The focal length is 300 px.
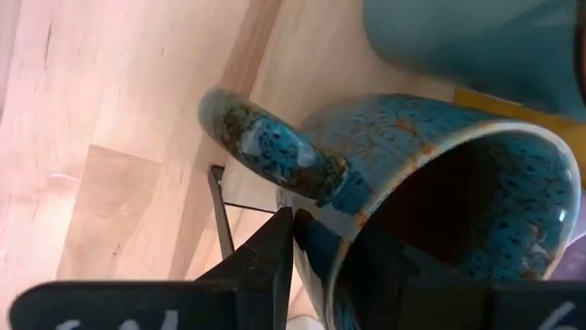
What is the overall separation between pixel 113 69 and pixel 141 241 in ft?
0.423

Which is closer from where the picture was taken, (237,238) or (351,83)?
(351,83)

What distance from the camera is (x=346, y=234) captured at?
0.077 m

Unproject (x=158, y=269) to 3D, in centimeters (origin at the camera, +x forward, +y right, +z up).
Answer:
(24.7, -11.0, -8.5)

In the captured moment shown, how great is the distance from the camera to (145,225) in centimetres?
22.8

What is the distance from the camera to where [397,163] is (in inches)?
2.96

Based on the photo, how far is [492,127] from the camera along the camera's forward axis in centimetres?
7.9

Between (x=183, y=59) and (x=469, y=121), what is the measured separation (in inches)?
6.69

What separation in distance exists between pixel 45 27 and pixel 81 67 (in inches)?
0.97

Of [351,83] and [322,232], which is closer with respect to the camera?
[322,232]

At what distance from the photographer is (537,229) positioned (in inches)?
4.61

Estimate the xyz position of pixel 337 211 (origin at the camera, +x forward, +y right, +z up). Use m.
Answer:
(0.081, 0.013, -0.012)

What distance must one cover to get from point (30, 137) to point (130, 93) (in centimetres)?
6.5

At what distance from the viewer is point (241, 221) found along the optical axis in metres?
0.252

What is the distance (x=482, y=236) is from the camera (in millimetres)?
132

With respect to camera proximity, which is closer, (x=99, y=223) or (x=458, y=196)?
(x=458, y=196)

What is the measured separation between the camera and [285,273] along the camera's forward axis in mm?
79
